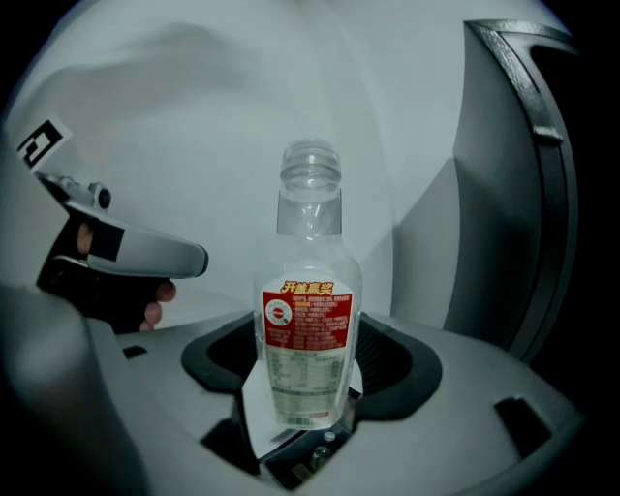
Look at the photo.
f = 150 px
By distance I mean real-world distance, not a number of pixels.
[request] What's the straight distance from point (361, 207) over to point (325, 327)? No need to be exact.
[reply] Roughly 0.39 metres.
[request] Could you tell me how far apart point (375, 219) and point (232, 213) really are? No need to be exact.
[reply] Roughly 0.34 metres.
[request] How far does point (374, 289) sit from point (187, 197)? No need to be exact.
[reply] Roughly 0.50 metres.
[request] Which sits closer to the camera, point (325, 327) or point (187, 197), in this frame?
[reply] Point (325, 327).
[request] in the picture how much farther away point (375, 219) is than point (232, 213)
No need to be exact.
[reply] Roughly 0.14 metres.
